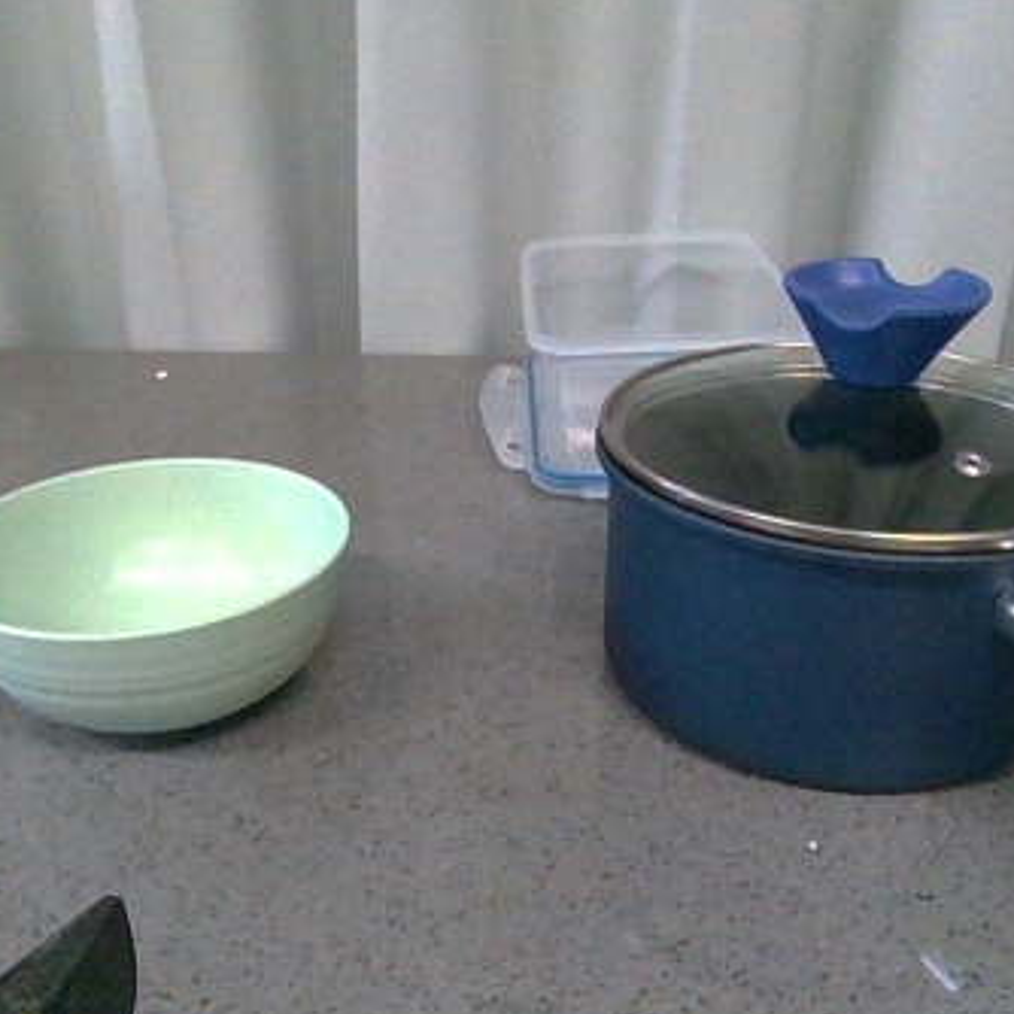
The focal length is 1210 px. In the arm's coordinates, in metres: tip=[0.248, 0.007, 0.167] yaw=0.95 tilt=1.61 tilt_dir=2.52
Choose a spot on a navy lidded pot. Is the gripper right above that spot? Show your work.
Navy lidded pot: at (857, 602)
Going straight down, the gripper lands: below the image
Error right in the image ≈ 0.083 m
Error up in the image ≈ 0.217 m
Image right, in the arm's axes = (cos(yaw), sin(yaw)) = (cos(0.95), sin(0.95)) = (0.582, 0.813)
Image up, in the arm's axes = (-sin(yaw), cos(yaw)) = (-0.813, 0.582)
Move = error right · image right + error up · image up = 0.083 · (0.582, 0.813) + 0.217 · (-0.813, 0.582) = (-0.128, 0.194) m
New position = tip + move = (0.248, 0.007) + (-0.128, 0.194) = (0.120, 0.201) m
Distance to move = √((-0.128)² + 0.194²) = 0.232 m
Lined up (within 0.02 m)? 0.232 ≥ 0.02, so no
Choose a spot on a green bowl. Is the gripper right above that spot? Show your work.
Green bowl: at (138, 596)
Going straight down, the gripper lands: below the image
Error right in the image ≈ -0.149 m
Error up in the image ≈ 0.327 m
Image right, in the arm's axes = (cos(yaw), sin(yaw)) = (cos(0.95), sin(0.95)) = (0.582, 0.813)
Image up, in the arm's axes = (-sin(yaw), cos(yaw)) = (-0.813, 0.582)
Move = error right · image right + error up · image up = -0.149 · (0.582, 0.813) + 0.327 · (-0.813, 0.582) = (-0.353, 0.069) m
New position = tip + move = (0.248, 0.007) + (-0.353, 0.069) = (-0.105, 0.076) m
Distance to move = √((-0.353)² + 0.069²) = 0.360 m
Lined up (within 0.02 m)? 0.360 ≥ 0.02, so no
